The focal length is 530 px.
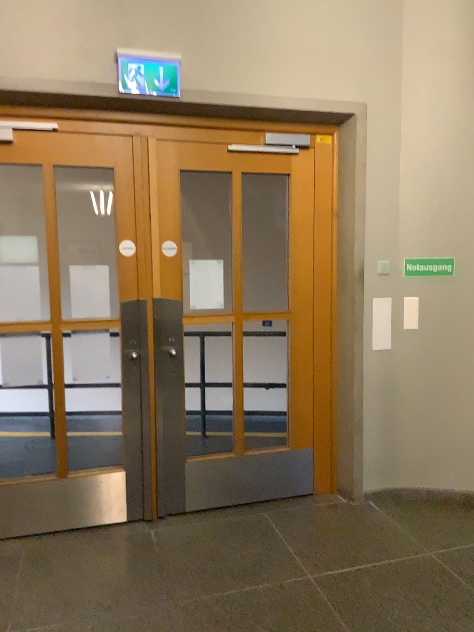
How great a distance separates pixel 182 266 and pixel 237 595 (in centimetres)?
174

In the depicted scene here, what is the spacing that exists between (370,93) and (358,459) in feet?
7.35

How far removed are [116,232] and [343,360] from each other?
5.17ft

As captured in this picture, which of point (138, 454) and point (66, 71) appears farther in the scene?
point (138, 454)

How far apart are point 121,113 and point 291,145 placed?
1.02 meters

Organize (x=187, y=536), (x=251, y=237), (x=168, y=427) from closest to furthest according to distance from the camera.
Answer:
1. (x=187, y=536)
2. (x=168, y=427)
3. (x=251, y=237)

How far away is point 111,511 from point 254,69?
105 inches

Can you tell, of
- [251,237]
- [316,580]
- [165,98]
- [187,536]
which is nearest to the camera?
[316,580]

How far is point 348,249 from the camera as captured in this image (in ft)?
10.5

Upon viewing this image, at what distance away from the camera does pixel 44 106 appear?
2.69 metres

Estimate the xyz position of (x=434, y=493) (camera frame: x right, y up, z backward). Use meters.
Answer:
(1.28, -1.19, -3.39)

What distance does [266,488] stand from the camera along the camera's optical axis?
3363mm

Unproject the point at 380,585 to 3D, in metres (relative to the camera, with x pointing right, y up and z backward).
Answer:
(0.68, -1.30, -2.48)

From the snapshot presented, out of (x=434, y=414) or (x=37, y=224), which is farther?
(x=434, y=414)

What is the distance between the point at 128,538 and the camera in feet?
9.71

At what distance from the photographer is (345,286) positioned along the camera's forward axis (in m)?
3.22

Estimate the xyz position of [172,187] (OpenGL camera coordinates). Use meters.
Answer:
(-0.36, 0.70, -3.04)

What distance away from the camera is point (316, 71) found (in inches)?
120

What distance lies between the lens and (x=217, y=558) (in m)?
2.72

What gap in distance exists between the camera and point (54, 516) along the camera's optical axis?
3.02 meters

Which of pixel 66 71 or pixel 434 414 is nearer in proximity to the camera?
pixel 66 71

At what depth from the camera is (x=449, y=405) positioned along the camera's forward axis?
334 centimetres

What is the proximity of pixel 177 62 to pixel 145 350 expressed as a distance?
160cm
